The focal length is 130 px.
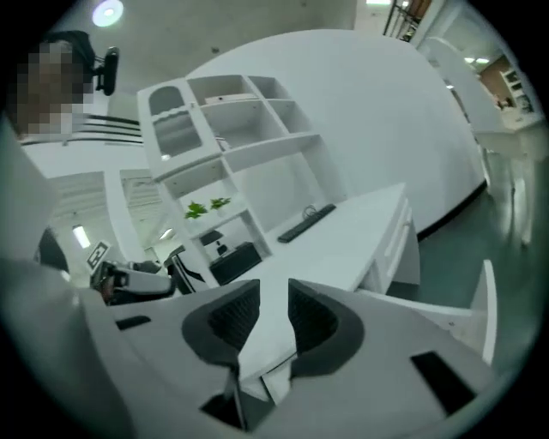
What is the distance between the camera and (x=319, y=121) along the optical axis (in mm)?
723

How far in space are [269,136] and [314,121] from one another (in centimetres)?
33.5

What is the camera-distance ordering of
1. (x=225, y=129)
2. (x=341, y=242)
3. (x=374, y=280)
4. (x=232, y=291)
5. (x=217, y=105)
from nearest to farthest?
(x=232, y=291) → (x=374, y=280) → (x=341, y=242) → (x=217, y=105) → (x=225, y=129)

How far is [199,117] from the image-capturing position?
435 mm

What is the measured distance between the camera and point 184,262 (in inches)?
36.26

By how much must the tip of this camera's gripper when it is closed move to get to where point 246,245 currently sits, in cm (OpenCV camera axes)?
(-10.5, 6.0, 39.8)

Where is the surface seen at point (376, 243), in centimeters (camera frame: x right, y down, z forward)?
(24.6, 6.2, 26.4)

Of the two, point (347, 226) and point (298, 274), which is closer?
point (298, 274)

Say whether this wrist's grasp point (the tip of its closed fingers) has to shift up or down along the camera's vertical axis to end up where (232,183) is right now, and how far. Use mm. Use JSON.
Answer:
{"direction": "up", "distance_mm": 186}

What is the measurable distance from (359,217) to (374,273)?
0.858 ft

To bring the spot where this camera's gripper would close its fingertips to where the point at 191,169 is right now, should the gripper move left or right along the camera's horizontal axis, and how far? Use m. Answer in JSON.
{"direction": "left", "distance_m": 0.306}

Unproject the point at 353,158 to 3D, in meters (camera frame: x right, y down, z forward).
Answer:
(0.510, -0.382, 0.715)

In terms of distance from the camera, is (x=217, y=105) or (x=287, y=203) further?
(x=287, y=203)

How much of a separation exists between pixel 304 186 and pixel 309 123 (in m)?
0.476

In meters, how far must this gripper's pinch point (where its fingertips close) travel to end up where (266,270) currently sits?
0.362

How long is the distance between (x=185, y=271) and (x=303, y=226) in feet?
3.428

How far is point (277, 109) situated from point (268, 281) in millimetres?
996

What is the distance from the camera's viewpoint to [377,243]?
260 mm

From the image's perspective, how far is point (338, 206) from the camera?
0.784 m

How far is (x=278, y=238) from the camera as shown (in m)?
0.718

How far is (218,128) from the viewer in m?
0.653

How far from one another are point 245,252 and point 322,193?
76.7cm

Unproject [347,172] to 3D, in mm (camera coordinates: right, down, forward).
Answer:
(486, -298, 768)

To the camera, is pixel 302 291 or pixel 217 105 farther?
pixel 217 105

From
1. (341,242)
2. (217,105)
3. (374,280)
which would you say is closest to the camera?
(374,280)

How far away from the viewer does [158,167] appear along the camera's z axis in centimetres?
35.8

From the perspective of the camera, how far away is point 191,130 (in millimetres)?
421
